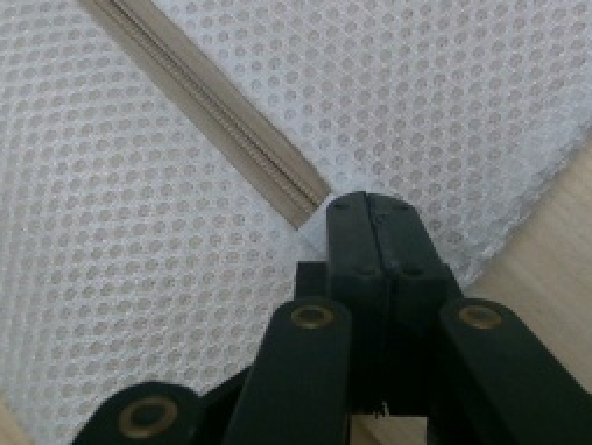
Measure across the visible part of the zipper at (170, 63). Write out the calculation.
Real size ≈ 1.3 cm
Edge pixels: (153, 80), (192, 43)
Apparent size = √((192 - 153)² + (80 - 43)²) = 54 px
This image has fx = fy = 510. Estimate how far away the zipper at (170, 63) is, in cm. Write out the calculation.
Distance = focal length × real size / apparent size = 510 × 1.3 / 54 = 12.3 cm
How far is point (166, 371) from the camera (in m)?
0.108
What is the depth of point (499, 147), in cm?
11.0
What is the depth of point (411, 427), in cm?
10.4
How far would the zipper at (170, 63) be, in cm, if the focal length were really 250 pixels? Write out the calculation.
Distance = focal length × real size / apparent size = 250 × 1.3 / 54 = 6.0 cm
